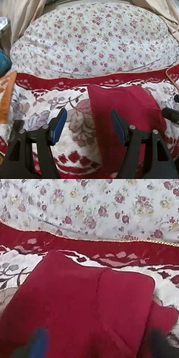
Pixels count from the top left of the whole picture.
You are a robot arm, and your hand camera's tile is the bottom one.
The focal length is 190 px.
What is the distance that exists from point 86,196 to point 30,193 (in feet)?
0.698

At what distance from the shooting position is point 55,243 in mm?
508

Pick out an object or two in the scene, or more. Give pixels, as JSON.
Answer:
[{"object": "dark red garment", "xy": [70, 325]}]

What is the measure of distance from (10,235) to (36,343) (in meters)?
0.567

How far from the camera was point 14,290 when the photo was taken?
0.335 meters

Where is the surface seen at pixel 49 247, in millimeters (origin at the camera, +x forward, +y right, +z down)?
(487, -107, -57)

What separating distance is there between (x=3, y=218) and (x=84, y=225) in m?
0.337

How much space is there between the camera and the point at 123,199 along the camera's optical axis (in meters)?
0.450

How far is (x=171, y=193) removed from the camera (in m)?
0.402

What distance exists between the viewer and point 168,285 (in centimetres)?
30.5

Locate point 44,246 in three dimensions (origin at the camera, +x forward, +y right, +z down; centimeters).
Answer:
(50.0, -12.6, -6.1)

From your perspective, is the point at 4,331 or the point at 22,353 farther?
the point at 4,331

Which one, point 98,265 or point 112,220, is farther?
point 112,220

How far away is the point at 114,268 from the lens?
36.0cm

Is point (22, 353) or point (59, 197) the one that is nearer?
point (22, 353)

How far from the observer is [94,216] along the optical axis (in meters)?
0.491

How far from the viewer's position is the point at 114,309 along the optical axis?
21.1 cm

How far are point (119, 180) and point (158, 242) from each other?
19.2 centimetres
